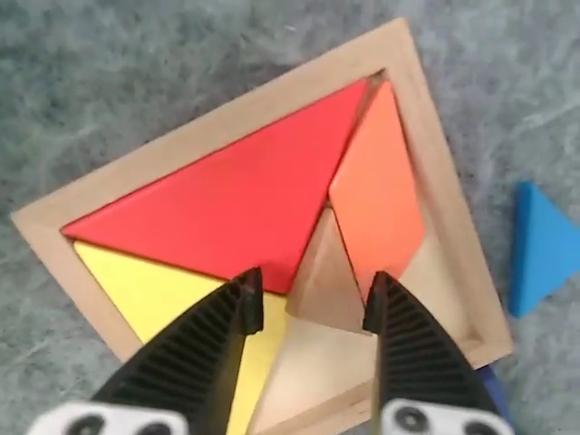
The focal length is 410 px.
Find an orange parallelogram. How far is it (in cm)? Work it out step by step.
Position in the image: (381, 190)
Edge pixels: (330, 200), (414, 180)
Apparent size = √((414 - 330)² + (200 - 180)²) = 86 px
Actual size ≈ 2.8 cm
Distance from the camera = focal length × actual size / apparent size = 410 × 2.8 / 86 = 13.3 cm
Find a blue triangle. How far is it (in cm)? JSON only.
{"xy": [539, 249], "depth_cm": 13.8}
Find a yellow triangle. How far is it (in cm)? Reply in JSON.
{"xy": [154, 290], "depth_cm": 12.8}
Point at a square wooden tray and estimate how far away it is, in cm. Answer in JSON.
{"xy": [208, 140], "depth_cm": 12.0}
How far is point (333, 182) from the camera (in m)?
0.13
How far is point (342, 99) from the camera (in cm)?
12.1
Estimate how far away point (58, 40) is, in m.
0.11
